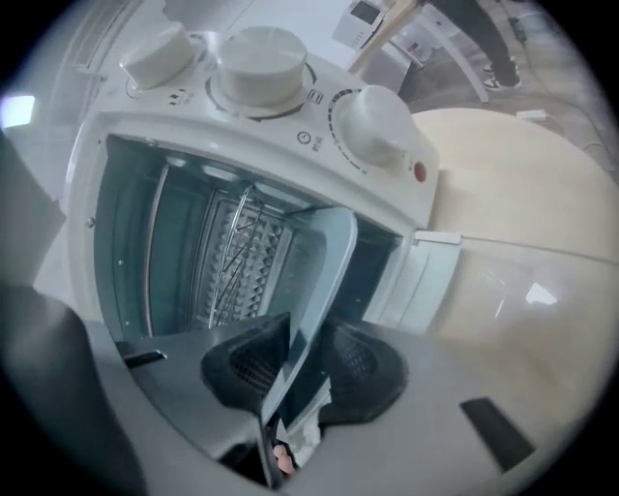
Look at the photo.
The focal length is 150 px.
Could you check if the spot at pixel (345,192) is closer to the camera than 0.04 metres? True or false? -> false
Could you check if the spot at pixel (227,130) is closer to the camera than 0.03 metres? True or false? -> false
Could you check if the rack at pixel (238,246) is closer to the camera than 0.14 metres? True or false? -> false
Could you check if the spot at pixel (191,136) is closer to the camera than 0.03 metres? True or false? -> false
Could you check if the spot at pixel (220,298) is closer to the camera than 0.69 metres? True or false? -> true
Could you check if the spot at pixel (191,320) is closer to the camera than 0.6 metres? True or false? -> true
